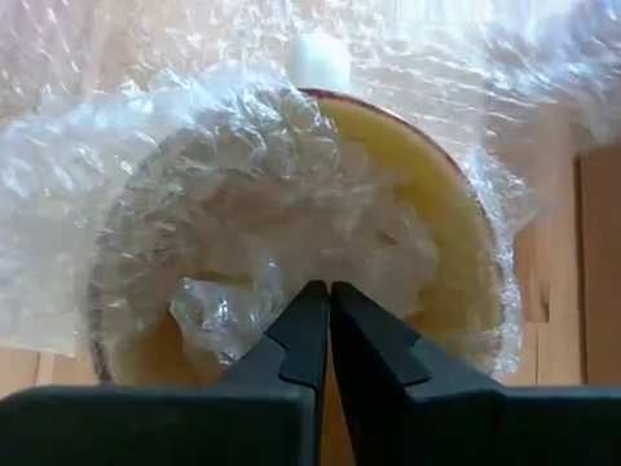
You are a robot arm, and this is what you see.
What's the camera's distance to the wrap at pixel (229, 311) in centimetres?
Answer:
Roughly 10.6 centimetres from the viewpoint.
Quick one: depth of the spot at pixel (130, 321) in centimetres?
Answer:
Maybe 10.6 centimetres.
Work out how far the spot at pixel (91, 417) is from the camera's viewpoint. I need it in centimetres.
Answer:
It's 3.4 centimetres away.
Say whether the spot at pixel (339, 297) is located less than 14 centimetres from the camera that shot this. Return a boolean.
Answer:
True
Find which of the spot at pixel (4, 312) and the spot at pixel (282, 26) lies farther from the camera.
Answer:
The spot at pixel (282, 26).
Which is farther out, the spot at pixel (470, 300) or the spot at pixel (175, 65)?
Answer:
The spot at pixel (175, 65) is the more distant one.
